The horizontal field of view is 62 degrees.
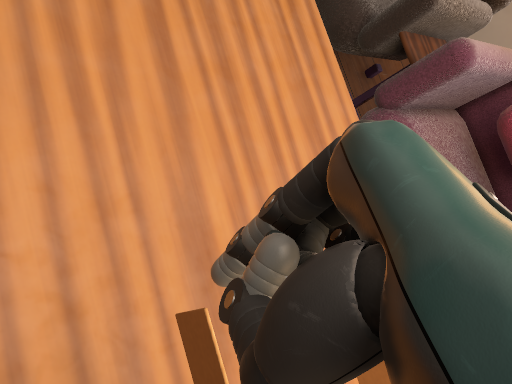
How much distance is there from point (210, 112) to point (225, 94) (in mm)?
44

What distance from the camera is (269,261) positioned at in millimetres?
149

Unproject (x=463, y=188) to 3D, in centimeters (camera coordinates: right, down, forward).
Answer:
(4.9, -0.1, 10.1)

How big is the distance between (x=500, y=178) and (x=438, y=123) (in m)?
0.407

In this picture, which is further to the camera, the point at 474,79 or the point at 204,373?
the point at 474,79

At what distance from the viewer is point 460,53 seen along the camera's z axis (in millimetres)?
1445

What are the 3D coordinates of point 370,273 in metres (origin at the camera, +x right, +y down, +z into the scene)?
(0.025, 0.018, 0.095)

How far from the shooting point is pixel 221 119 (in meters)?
0.578

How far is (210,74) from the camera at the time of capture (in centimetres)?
59.2

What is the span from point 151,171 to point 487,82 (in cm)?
165.4

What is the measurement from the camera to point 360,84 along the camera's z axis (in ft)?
7.900

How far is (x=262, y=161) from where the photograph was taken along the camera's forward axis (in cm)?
59.9

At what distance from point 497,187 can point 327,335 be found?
6.904 feet

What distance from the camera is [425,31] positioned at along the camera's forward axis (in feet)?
5.860

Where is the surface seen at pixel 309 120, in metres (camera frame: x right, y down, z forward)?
(0.086, -0.115, 0.691)

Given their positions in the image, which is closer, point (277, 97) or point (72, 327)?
point (72, 327)

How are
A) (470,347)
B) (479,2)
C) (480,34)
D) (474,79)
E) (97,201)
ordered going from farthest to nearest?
(480,34), (479,2), (474,79), (97,201), (470,347)

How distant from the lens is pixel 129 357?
0.410m

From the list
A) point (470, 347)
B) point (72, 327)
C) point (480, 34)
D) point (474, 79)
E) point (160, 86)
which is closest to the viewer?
point (470, 347)

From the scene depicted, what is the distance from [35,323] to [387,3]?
6.481 feet

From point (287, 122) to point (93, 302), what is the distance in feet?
1.261

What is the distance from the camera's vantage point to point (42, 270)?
0.389m

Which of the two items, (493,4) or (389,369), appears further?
(493,4)
